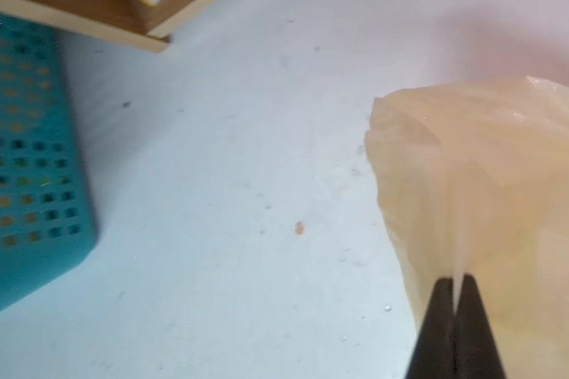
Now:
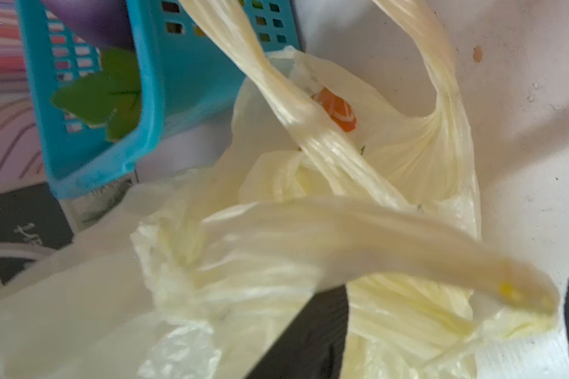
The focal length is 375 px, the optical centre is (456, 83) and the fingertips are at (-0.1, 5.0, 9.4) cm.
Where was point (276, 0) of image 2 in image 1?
[70, 187]
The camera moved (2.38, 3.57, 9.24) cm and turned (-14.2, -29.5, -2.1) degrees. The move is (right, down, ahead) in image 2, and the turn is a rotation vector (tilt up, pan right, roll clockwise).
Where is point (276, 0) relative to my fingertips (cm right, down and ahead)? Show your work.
Match in image 1: (70, 187)
Lens distortion: small
With the camera's turn undone = (70, 187) rotated by (14.2, 29.5, 2.1) degrees = (350, 68)
Disparity in x = 350 - 276 = 74 px
Pixels from centre = 350 - 456 = -106 px
Depth = (focal length * move right - pixels from centre * move ahead) / disparity = (375 * 2.38 - (-106) * 9.24) / 74 = (892.5 - (-979.44)) / 74 = 1871.94 / 74 = 25.3 cm
Right of the camera ~ -12.1 cm
Down from the camera ~ -5.2 cm
Offset = (right, down, depth) - fingertips = (-12.1, -5.2, 25.3) - (-0.1, 5.0, 9.4) = (-12.0, -10.2, 15.9) cm
Is that point where the fingertips would close? no
